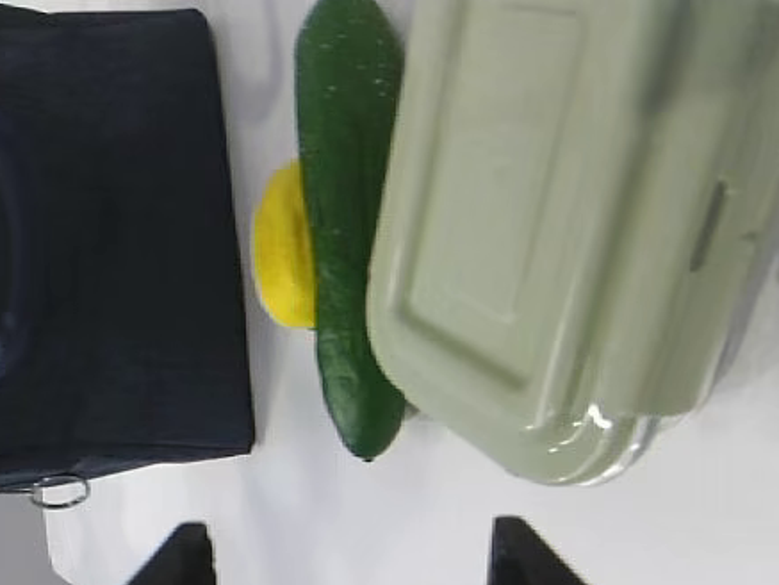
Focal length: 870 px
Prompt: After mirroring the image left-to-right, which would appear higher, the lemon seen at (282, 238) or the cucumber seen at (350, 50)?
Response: The cucumber

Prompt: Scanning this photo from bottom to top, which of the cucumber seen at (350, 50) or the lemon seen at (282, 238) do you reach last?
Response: The cucumber

